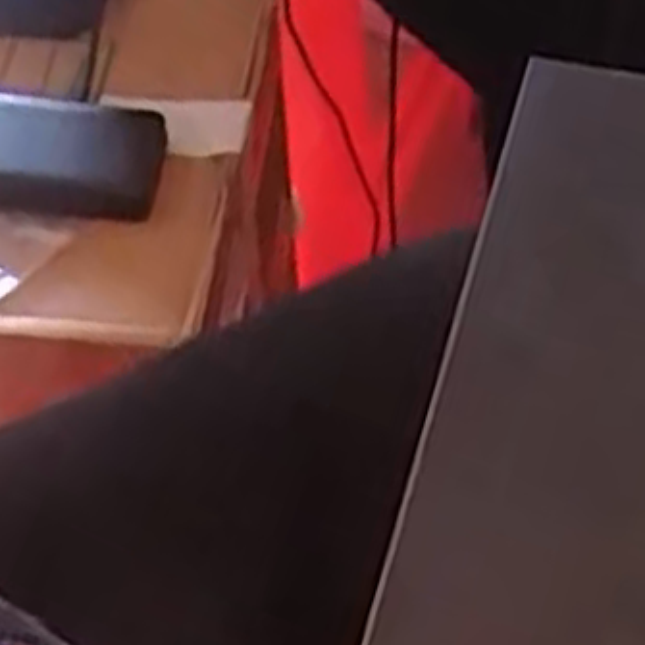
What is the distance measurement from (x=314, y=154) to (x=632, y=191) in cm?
66.6

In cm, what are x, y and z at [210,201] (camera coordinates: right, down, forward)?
(-6.4, -7.1, 78.6)

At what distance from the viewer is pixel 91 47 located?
0.849 meters

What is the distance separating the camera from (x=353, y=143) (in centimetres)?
105.8

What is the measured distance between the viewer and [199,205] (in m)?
0.785

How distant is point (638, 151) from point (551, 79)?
0.039 metres

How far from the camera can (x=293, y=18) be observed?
0.973 metres

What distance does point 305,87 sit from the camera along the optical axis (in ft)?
3.348

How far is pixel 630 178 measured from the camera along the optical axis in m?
0.409

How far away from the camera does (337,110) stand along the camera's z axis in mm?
1038

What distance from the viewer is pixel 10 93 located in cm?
79.3

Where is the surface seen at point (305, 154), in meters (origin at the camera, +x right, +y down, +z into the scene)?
(-0.013, -0.133, 1.056)

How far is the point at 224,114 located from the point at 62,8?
0.435 feet

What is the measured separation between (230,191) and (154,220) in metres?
0.048

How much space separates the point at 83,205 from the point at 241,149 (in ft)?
0.316

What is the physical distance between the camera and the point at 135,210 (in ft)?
2.563

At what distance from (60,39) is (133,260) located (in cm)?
17.7

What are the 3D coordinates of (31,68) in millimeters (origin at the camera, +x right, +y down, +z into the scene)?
(-183, -161, 863)
